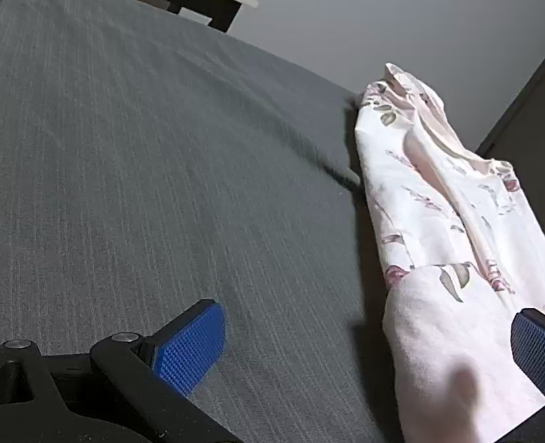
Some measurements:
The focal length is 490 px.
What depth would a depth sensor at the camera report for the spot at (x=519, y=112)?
Around 84.6in
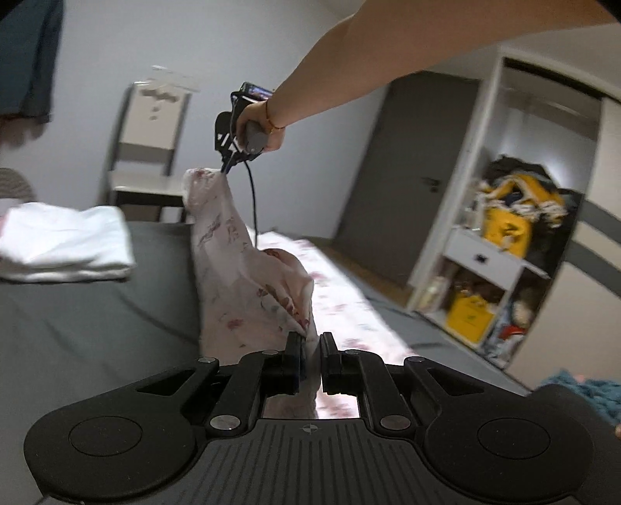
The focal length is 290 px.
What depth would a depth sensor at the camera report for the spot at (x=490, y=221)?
Around 59.0in
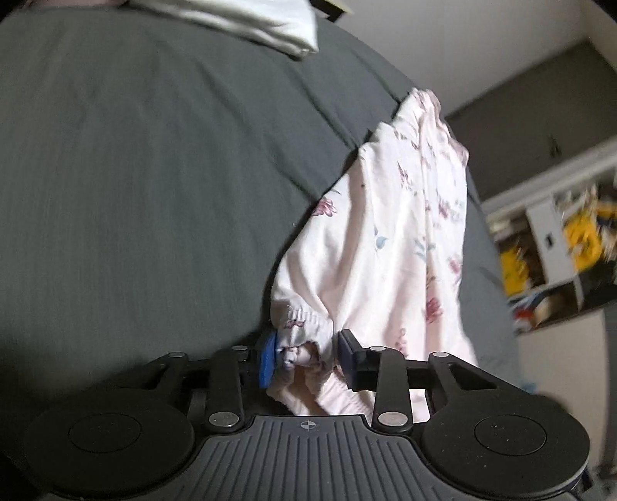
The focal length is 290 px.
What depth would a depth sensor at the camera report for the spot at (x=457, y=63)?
Around 59.3in
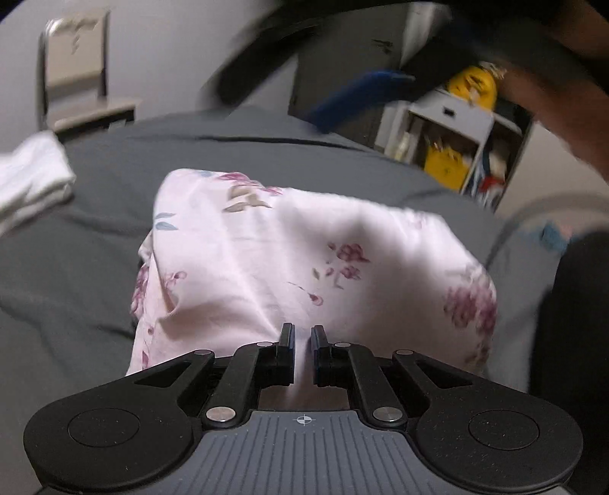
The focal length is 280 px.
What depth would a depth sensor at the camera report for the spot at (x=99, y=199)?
Around 10.5in
